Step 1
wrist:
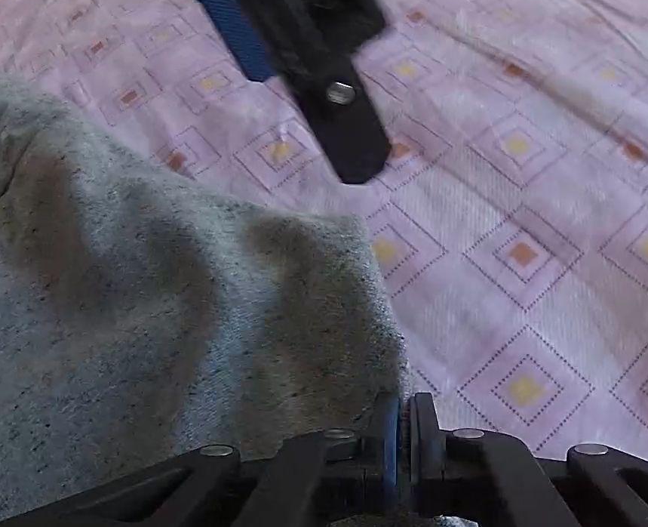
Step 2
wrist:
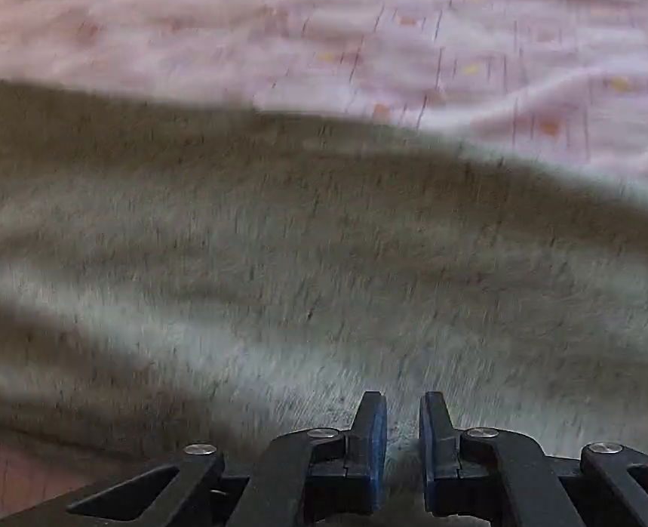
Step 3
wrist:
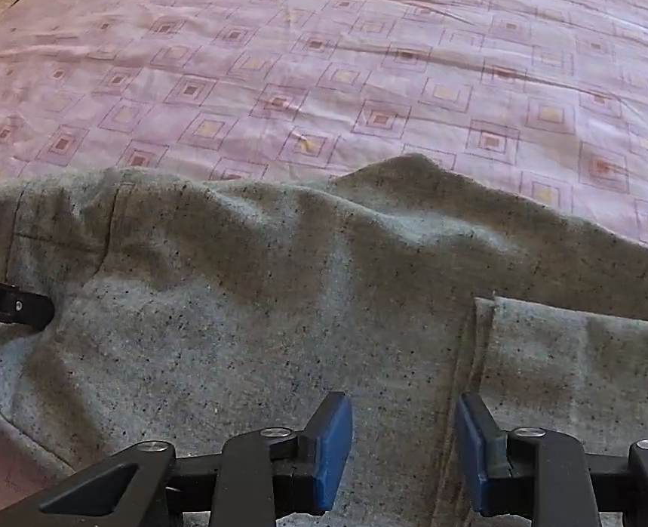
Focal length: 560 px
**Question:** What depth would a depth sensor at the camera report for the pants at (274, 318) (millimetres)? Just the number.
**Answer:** 296

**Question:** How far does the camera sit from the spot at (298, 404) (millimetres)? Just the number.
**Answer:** 271

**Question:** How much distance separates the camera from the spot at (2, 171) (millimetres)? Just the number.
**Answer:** 415

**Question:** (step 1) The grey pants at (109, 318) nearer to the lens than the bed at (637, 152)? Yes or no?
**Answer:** Yes.

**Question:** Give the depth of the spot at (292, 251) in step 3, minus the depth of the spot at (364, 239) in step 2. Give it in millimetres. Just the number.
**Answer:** 76

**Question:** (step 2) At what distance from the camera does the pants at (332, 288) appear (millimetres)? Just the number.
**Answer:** 219

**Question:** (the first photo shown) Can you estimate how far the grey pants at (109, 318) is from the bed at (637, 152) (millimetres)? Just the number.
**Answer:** 276

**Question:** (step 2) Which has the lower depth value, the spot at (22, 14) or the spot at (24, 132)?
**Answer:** spot at (24, 132)

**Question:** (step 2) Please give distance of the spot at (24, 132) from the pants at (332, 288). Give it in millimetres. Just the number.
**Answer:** 241

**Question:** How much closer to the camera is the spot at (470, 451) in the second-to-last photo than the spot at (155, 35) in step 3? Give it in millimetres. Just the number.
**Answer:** 422

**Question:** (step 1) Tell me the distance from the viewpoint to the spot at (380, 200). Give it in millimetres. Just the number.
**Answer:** 279

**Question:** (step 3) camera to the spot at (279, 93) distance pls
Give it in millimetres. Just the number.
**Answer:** 437

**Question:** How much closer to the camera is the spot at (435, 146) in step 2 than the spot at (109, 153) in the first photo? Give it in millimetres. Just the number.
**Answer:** 51

